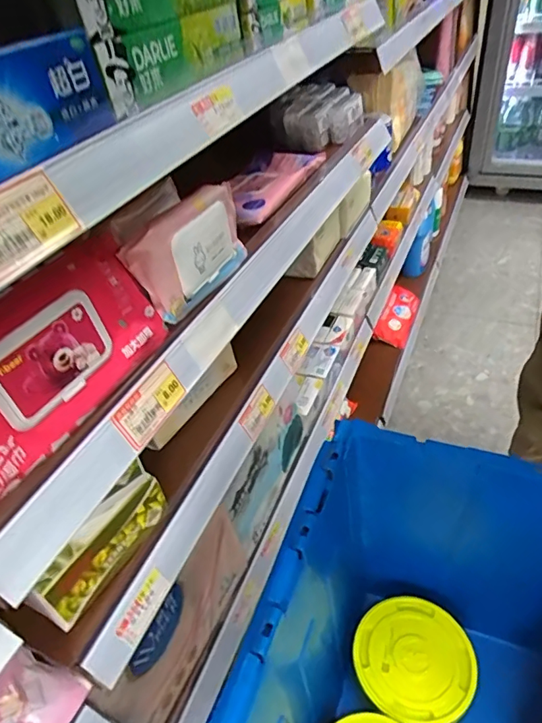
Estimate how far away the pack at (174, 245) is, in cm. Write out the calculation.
Edges: (130, 273), (231, 190)
Actual size ≈ 12.2 cm
Size in pixels = √((231 - 130)² + (273 - 190)²) = 131 px
Focal length ≈ 490 px
Distance from the camera = focal length · actual size / size in pixels = 490 · 12.2 / 131 = 45.6 cm
